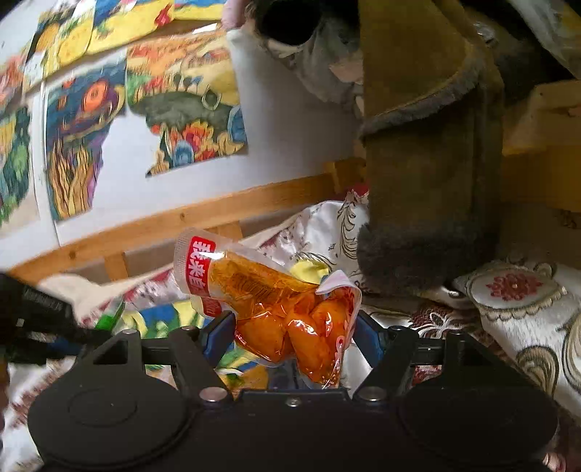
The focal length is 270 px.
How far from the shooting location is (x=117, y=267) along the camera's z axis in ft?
1.591

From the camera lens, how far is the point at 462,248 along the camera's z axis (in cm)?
18.1

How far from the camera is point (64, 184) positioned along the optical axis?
47.3cm

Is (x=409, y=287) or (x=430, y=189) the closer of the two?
(x=430, y=189)

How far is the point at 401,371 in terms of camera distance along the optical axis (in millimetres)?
65

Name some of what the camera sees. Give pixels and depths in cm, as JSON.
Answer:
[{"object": "bedspread", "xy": [515, 291], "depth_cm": 13.7}, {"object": "orange snack pouch", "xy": [280, 309], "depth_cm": 13.0}]

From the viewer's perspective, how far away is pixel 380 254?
0.644 feet

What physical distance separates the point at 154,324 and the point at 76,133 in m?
0.516

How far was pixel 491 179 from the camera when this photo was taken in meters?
0.173

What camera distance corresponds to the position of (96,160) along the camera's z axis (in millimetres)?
487

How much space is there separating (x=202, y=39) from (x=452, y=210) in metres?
0.669

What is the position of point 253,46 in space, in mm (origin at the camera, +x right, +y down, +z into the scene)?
(-98, -492, 515)

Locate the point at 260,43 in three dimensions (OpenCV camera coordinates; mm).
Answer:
(-67, -419, 429)

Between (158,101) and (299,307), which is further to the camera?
(158,101)

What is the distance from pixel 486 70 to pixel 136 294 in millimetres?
535

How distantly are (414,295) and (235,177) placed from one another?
472 millimetres

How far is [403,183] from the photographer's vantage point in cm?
17.2
